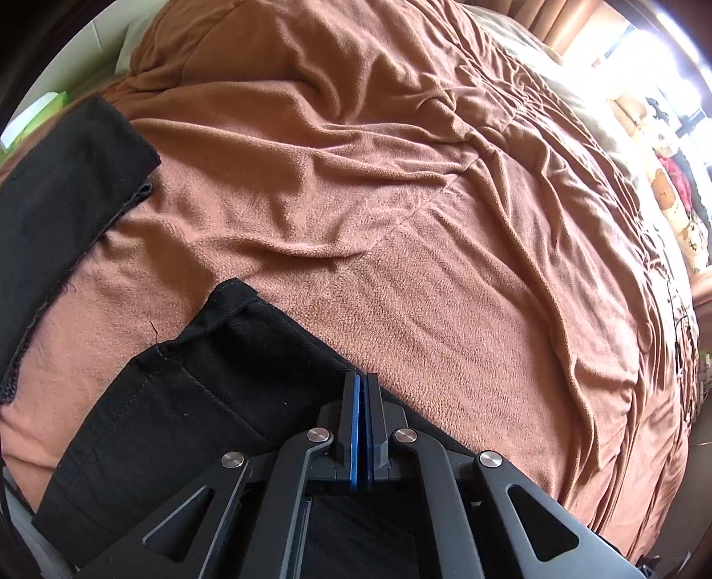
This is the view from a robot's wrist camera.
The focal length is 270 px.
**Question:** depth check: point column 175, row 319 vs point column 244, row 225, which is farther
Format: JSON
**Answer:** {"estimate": "point column 244, row 225"}

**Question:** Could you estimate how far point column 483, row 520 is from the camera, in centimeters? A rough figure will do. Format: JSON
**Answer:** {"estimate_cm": 5}

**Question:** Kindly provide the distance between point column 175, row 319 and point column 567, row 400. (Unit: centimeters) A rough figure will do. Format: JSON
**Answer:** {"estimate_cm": 30}

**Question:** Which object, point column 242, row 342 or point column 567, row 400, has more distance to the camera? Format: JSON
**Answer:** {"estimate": "point column 567, row 400"}

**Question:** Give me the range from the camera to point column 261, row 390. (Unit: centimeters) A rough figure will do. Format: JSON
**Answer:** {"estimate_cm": 13}

